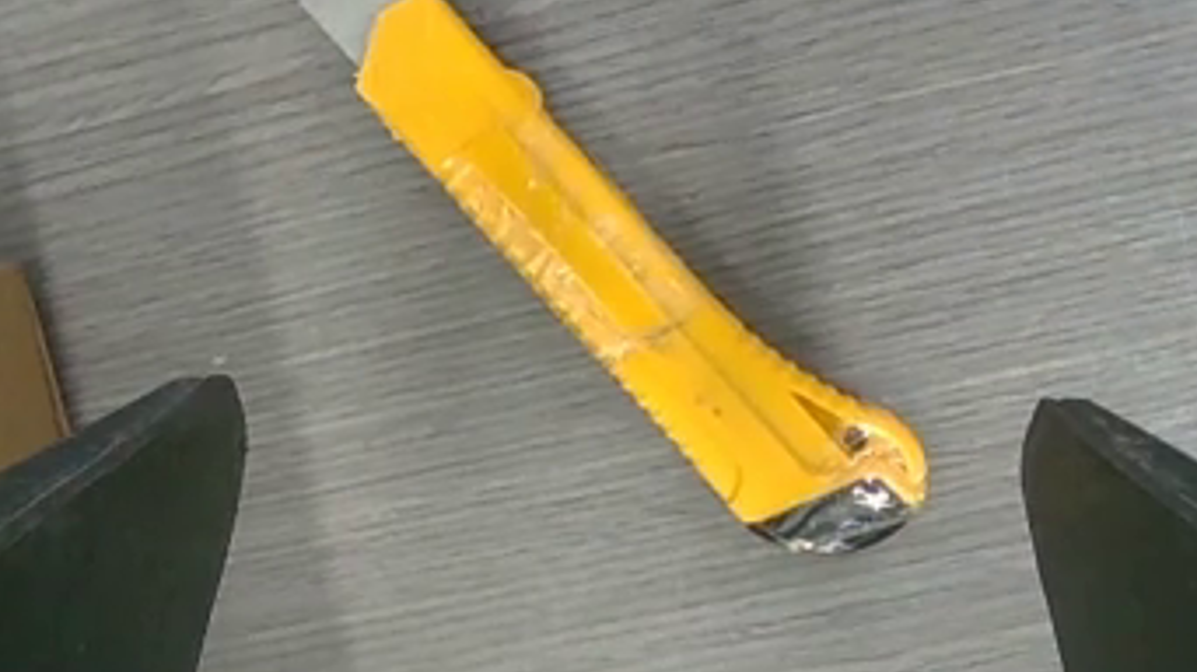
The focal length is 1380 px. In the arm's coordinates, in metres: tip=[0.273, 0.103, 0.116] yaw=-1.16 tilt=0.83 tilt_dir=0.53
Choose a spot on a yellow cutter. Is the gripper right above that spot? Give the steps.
Yellow cutter: pixel (810, 463)
Spot straight below the gripper: (699, 347)
Offset right in the image ≈ 0.019 m
Offset up in the image ≈ -0.020 m
Image right, in the arm's axes = (cos(yaw), sin(yaw)) = (cos(-1.16), sin(-1.16)) = (0.399, -0.917)
Image up, in the arm's axes = (-sin(yaw), cos(yaw)) = (0.917, 0.399)
Move = offset right × image right + offset up × image up = 0.019 × (0.399, -0.917) + (-0.020) × (0.917, 0.399) = (-0.011, -0.025) m
Target = tip + move = (0.273, 0.103) + (-0.011, -0.025) = (0.262, 0.078) m
Distance to move = √((-0.011)² + (-0.025)²) = 0.027 m
Lined up (within 0.02 m)? 0.027 ≥ 0.02, so no
